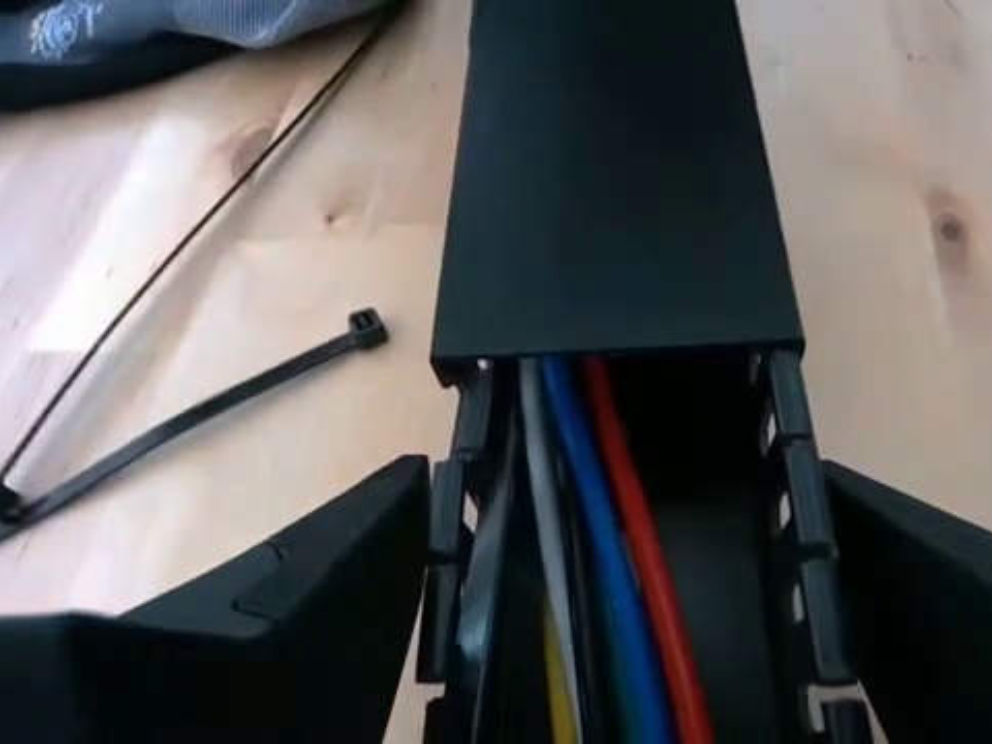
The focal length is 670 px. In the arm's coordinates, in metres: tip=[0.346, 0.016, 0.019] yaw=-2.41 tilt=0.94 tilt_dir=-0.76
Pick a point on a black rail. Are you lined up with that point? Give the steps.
Black rail: at (612, 189)
Going straight down, the gripper lands at: (627, 494)
Offset right in the image ≈ 0.001 m
Offset up in the image ≈ 0.040 m
Image right, in the arm's axes = (cos(yaw), sin(yaw)) = (cos(-2.41), sin(-2.41)) = (-0.744, -0.668)
Image up, in the arm's axes = (-sin(yaw), cos(yaw)) = (0.668, -0.744)
Move = offset right × image right + offset up × image up = 0.001 × (-0.744, -0.668) + 0.040 × (0.668, -0.744) = (0.026, -0.030) m
Goal = tip + move = (0.346, 0.016) + (0.026, -0.030) = (0.372, -0.014) m
Length of the move = √(0.026² + (-0.030)²) = 0.040 m
Lined up (within 0.02 m)? 0.040 ≥ 0.02, so no
